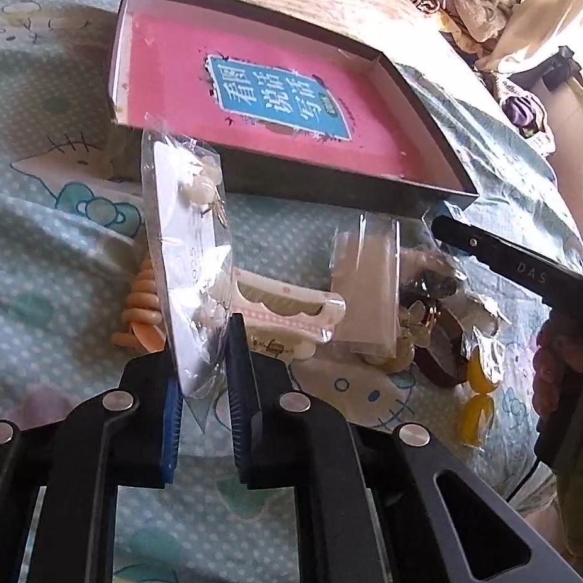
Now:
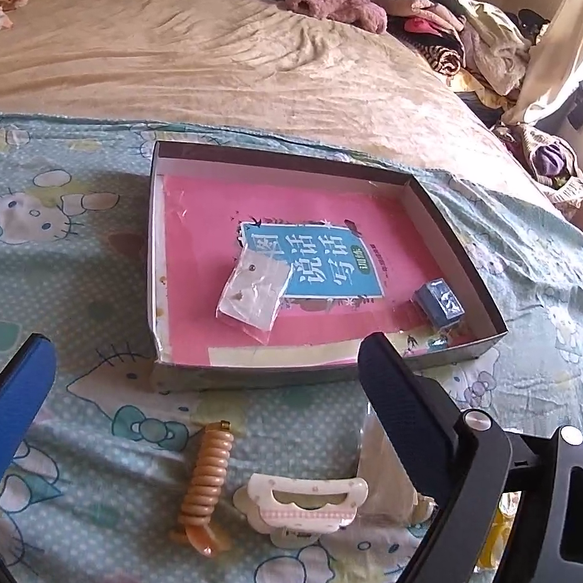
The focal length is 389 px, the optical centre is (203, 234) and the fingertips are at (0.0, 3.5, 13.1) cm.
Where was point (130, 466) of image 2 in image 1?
[71, 243]
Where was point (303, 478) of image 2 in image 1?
[272, 279]
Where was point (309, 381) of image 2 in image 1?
[273, 189]
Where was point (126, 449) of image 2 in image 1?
[68, 222]
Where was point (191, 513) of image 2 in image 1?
[140, 305]
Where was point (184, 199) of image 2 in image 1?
[153, 31]
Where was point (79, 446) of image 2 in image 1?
[15, 214]
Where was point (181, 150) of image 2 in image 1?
out of view
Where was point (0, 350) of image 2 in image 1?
out of view
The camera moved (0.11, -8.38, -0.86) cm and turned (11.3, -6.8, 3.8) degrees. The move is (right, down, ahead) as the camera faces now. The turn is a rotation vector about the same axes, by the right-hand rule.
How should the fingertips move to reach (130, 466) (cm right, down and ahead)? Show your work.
Match in image 1: (71, 243)
Lens distortion: too large to triangulate
Estimated depth ≈ 17.9 cm
Right of the camera ≈ -3.9 cm
Down from the camera ≈ 12.5 cm
From the fingertips = (right, down, depth) - fingertips = (-3.9, 12.5, 17.9) - (0.0, 3.5, 13.1) = (-3.9, 9.0, 4.8) cm
Between the fingers? no
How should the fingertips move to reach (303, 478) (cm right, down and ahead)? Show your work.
Match in image 1: (272, 279)
Lens distortion: too large to triangulate
Estimated depth ≈ 19.8 cm
Right of the camera ≈ 6.1 cm
Down from the camera ≈ 14.9 cm
From the fingertips = (right, down, depth) - fingertips = (6.1, 14.9, 19.8) - (0.0, 3.5, 13.1) = (6.1, 11.4, 6.7) cm
Between the fingers? no
